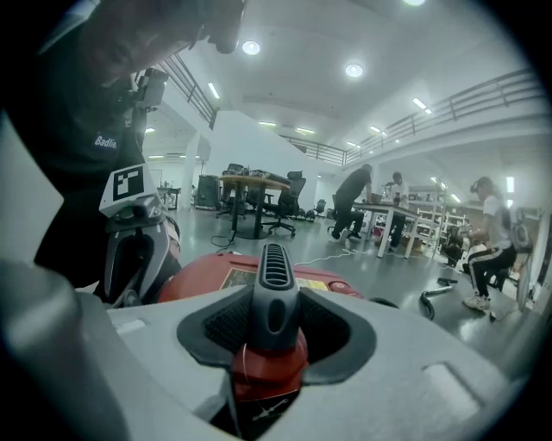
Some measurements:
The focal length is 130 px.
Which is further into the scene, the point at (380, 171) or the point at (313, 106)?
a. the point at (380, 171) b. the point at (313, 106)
b
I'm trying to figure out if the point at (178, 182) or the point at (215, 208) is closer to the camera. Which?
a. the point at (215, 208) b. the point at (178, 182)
a
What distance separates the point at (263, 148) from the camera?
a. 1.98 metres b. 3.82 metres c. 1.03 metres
b
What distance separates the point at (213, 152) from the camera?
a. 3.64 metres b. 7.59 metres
a
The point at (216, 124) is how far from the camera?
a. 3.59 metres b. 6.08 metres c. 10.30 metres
a
